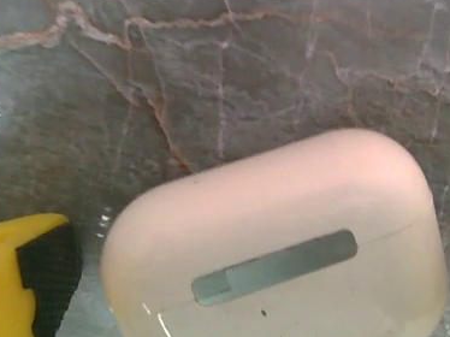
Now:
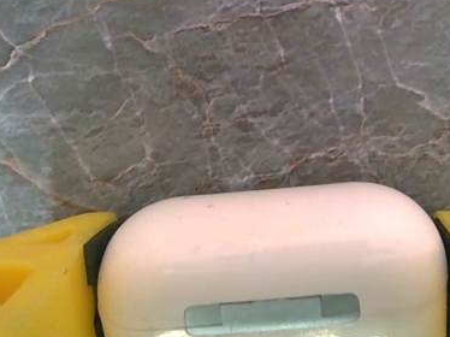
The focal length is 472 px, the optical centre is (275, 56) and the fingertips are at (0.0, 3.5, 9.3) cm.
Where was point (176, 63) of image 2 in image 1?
[352, 98]
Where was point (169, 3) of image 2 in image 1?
[376, 48]
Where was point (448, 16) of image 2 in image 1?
out of view
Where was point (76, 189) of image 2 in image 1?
[199, 159]
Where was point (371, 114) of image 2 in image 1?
out of view
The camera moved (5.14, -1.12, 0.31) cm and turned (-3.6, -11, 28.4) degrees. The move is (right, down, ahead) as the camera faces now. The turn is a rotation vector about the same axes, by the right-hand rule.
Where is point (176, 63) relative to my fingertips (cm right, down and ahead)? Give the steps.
Same point in image 1: (352, 98)
Lens distortion: small
Corrected for the turn = (352, 98) rotated by (3.6, 11, -28.4) degrees = (450, 4)
Parallax in x = 450 - 176 = 274 px
Pixels from centre = 450 - 275 = 175 px
Depth = (focal length * move right - pixels from centre * move ahead) / parallax = (472 * 5.14 - 175 * 0.31) / 274 = (2426.08 - 54.25) / 274 = 2371.83 / 274 = 8.7 cm
Right of the camera = (x - centre x) * depth / focal length = (176 - 275) * 8.7 / 472 = -1.8 cm
Down from the camera = (y - centre y) * depth / focal length = (63 - 56) * 8.7 / 472 = 0.1 cm
Offset = (right, down, depth) - fingertips = (-1.8, 0.1, 8.7) - (0.0, 3.5, 9.3) = (-1.8, -3.4, -0.6) cm
Between the fingers? no
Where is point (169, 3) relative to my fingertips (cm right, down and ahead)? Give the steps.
Same point in image 1: (376, 48)
Lens distortion: small
Corrected for the turn = (376, 48) rotated by (3.6, 11, -28.4) degrees = (448, -55)
Parallax in x = 448 - 169 = 279 px
Pixels from centre = 448 - 275 = 173 px
Depth = (focal length * move right - pixels from centre * move ahead) / parallax = (472 * 5.14 - 173 * 0.31) / 279 = (2426.08 - 53.63) / 279 = 2372.45 / 279 = 8.5 cm
Right of the camera = (x - centre x) * depth / focal length = (169 - 275) * 8.5 / 472 = -1.9 cm
Down from the camera = (y - centre y) * depth / focal length = (3 - 56) * 8.5 / 472 = -1.0 cm
Offset = (right, down, depth) - fingertips = (-1.9, -1.0, 8.5) - (0.0, 3.5, 9.3) = (-1.9, -4.5, -0.8) cm
Between the fingers? no
